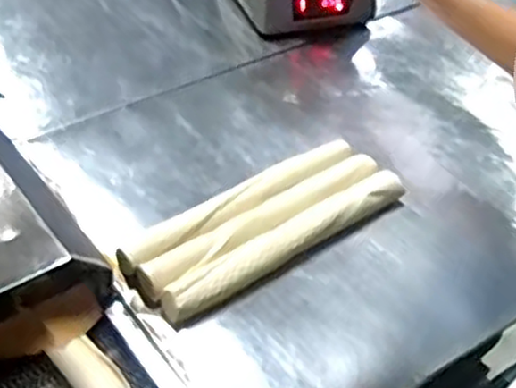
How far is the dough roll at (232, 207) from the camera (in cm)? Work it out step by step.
Endpoints: (117, 265), (346, 141)
Physical span ≈ 35.1 cm
Apparent span = sqrt((346 - 117)^2 + (265 - 141)^2) = 260 px
Focal length ≈ 710 px
Distance = focal length * physical span / apparent span = 710 * 35.1 / 260 = 95.8 cm
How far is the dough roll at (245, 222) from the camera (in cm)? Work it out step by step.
Endpoints: (140, 288), (366, 156)
Physical span ≈ 34.4 cm
Apparent span = sqrt((366 - 140)^2 + (288 - 156)^2) = 262 px
Distance = focal length * physical span / apparent span = 710 * 34.4 / 262 = 93.2 cm
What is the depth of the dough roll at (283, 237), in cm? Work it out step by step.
Endpoints: (163, 313), (398, 176)
Physical span ≈ 34.8 cm
Apparent span = sqrt((398 - 163)^2 + (313 - 176)^2) = 272 px
Distance = focal length * physical span / apparent span = 710 * 34.8 / 272 = 90.8 cm
